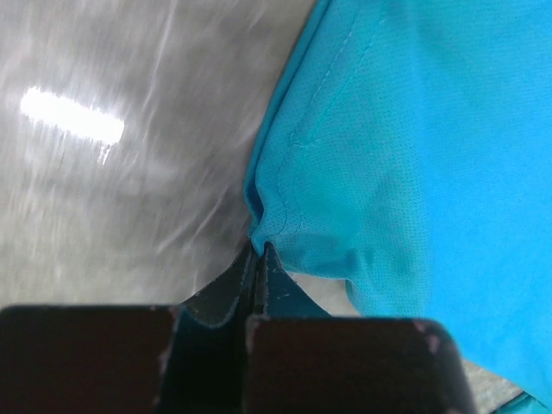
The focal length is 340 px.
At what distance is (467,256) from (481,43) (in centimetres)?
10.8

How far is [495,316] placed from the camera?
0.212 metres

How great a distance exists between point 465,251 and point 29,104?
20.3 cm

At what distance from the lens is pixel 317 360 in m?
0.031

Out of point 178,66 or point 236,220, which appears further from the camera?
point 236,220

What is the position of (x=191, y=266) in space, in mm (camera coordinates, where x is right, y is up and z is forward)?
(-37, -25, 149)

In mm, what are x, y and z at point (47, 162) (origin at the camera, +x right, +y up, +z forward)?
(-78, 16, 114)

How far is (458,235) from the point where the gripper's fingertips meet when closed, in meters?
0.105

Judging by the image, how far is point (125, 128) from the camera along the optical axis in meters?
0.115

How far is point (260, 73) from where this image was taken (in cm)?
11.8

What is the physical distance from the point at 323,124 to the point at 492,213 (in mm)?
111

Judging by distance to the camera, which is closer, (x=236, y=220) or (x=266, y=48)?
(x=266, y=48)

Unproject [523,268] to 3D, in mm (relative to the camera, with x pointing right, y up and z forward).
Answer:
(149, -35, 199)

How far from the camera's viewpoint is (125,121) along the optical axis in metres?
0.114

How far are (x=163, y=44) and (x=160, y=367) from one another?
0.103 m

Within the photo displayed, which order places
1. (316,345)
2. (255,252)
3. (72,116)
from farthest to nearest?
(255,252), (72,116), (316,345)

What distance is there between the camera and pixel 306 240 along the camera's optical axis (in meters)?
0.150

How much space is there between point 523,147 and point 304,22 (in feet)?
0.403

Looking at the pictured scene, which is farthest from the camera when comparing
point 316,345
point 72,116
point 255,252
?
point 255,252

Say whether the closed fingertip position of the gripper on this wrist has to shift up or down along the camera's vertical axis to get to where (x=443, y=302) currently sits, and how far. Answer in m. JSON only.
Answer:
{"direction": "down", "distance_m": 0.036}

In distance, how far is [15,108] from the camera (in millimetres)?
104

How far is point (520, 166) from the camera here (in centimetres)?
16.4

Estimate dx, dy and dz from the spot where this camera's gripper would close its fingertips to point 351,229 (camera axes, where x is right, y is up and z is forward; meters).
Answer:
(0.041, 0.008, 0.005)

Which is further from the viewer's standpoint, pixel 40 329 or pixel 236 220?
pixel 236 220

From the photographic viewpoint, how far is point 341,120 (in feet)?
0.431

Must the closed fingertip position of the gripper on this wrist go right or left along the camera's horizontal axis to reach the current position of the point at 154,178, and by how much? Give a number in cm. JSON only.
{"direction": "left", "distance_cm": 3.9}
